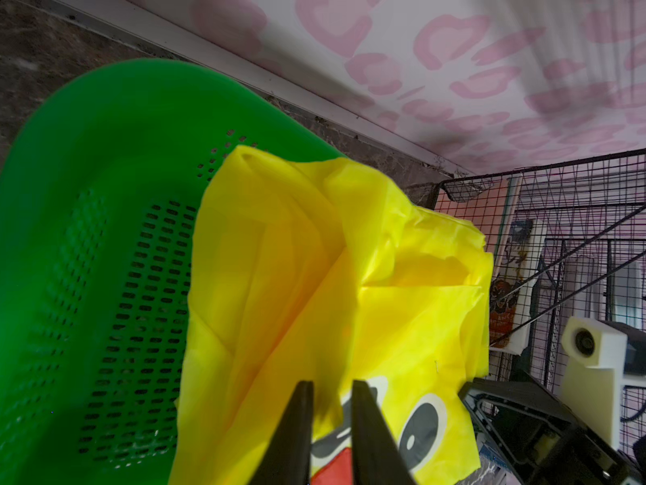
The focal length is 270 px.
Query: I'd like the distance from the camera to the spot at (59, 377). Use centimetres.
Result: 16.1
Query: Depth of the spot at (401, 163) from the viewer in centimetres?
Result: 40.3
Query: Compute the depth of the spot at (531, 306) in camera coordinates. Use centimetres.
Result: 37.9
